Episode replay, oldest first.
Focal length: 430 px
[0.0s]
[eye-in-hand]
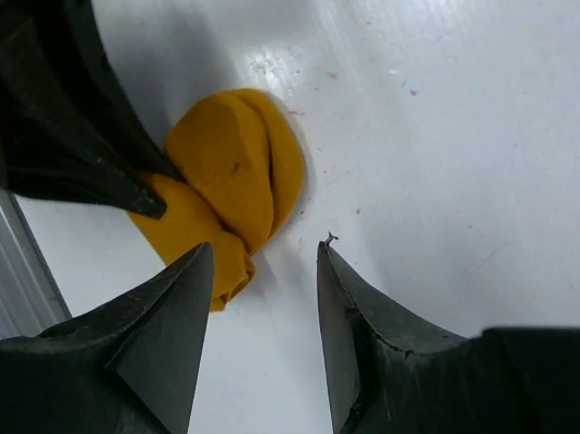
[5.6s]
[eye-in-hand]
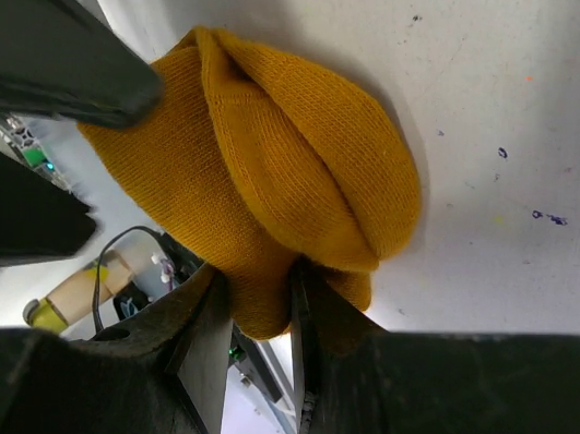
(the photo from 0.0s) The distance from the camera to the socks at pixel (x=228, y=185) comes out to 240 mm.
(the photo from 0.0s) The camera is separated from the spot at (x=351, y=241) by 241 mm.
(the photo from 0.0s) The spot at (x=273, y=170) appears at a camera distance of 227 mm.
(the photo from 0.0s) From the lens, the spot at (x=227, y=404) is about 299 mm away.
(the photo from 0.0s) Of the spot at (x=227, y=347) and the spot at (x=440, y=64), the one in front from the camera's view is the spot at (x=440, y=64).
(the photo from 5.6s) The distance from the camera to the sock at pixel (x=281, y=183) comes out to 98 mm.
